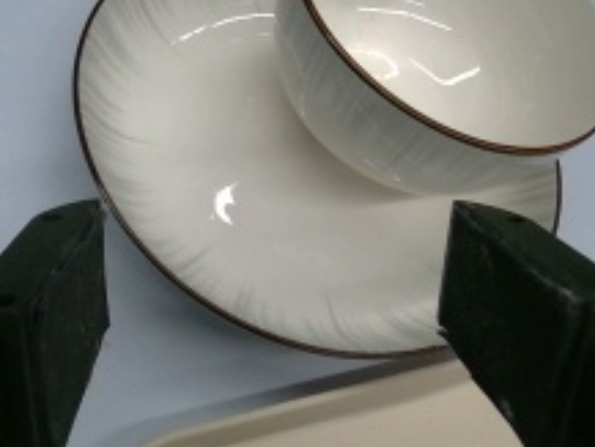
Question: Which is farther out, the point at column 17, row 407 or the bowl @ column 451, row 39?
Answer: The bowl @ column 451, row 39.

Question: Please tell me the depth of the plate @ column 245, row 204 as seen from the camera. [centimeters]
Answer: Roughly 21.7 cm.

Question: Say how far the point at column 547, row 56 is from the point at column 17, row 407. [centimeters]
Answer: Roughly 22.0 cm.

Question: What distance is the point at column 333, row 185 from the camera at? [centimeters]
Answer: Roughly 23.3 cm.

